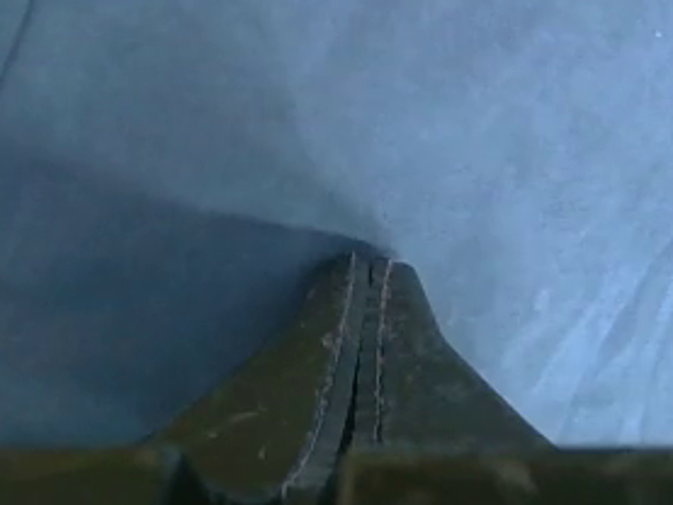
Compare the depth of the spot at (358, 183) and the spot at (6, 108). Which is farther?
The spot at (358, 183)
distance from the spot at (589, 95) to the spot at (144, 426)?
8.7cm
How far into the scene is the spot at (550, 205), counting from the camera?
15.8cm
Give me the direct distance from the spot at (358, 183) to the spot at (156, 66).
3.6cm
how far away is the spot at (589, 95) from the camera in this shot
15.1cm
